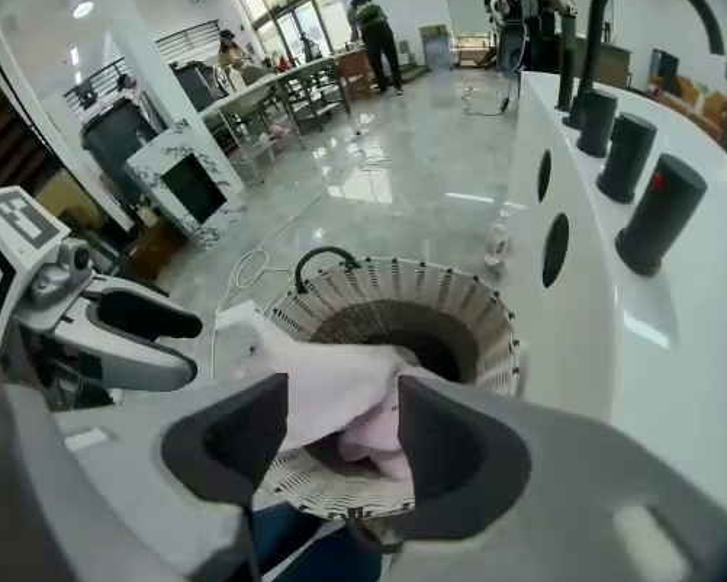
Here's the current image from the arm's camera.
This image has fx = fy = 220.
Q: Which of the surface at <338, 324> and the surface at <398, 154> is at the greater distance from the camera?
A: The surface at <398, 154>
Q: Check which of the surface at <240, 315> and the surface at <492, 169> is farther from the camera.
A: The surface at <492, 169>
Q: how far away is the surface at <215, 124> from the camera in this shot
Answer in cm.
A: 139.9 cm
